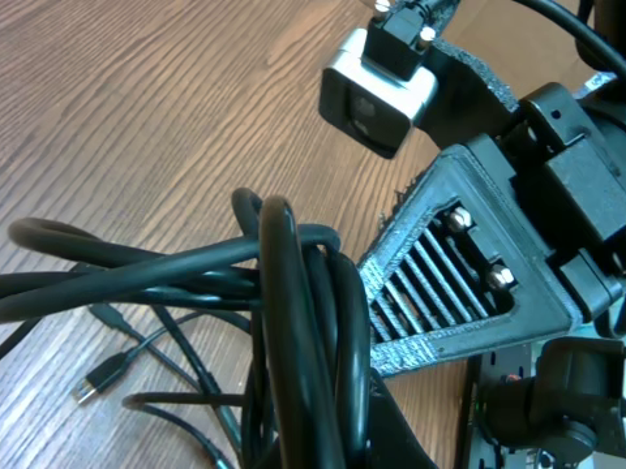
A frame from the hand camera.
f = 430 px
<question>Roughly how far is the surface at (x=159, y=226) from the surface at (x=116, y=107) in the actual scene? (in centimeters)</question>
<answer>13.4 centimeters.</answer>
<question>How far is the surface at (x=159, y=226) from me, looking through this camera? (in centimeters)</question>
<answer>40.0 centimeters.</answer>
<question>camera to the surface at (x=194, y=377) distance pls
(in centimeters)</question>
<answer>35.5 centimeters.</answer>
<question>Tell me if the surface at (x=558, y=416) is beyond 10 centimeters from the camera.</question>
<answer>Yes.</answer>
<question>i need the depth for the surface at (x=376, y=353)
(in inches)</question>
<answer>4.9 inches.</answer>
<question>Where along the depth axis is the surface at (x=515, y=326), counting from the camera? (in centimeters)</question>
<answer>11.6 centimeters.</answer>
